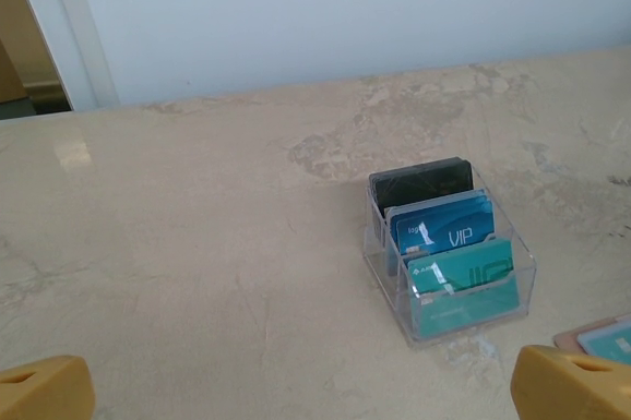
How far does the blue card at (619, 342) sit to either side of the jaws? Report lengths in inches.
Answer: right 9.6 in
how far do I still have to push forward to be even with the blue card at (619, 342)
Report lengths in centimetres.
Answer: 17.5 cm
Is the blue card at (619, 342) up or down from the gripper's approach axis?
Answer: down
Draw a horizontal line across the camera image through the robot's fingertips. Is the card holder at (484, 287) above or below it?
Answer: above
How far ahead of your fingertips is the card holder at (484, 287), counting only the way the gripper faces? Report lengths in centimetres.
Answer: 18.8 cm
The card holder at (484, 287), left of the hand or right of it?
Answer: right
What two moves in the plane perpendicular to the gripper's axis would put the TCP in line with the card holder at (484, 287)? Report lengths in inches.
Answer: right 5.4 in, then down 4.5 in
